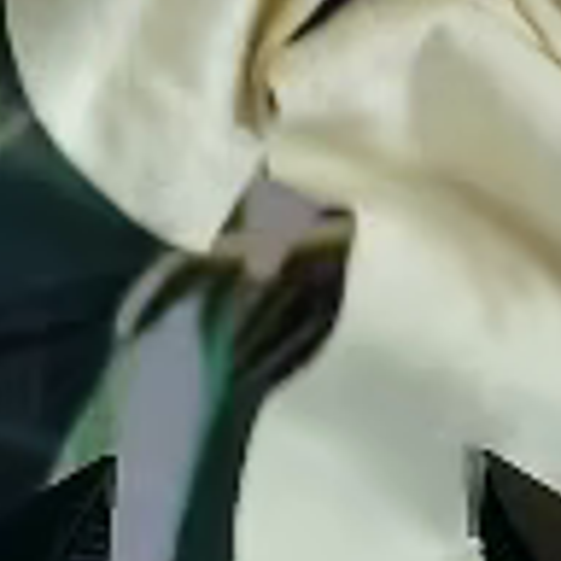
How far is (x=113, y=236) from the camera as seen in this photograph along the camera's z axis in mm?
228

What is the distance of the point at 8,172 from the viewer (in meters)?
0.21

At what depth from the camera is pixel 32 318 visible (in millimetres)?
222

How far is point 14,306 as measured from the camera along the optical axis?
0.719 ft
